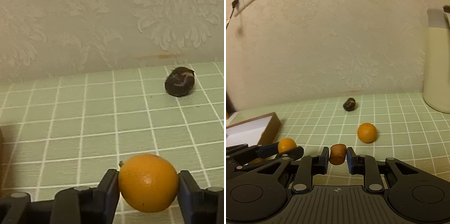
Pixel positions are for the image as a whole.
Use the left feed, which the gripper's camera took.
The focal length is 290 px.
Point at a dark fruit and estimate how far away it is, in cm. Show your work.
Pixel: (179, 82)
Opposite edges: (175, 96), (184, 66)
Span in pixels = √((184 - 175)² + (96 - 66)²) = 31 px
Actual span ≈ 3.9 cm
Distance from the camera = focal length × actual span / span in pixels = 290 × 3.9 / 31 = 36.5 cm
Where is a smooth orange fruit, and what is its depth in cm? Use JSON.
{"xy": [148, 181], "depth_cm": 13.6}
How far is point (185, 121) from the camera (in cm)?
31.5
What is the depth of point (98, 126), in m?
0.31
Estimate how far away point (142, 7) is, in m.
0.40
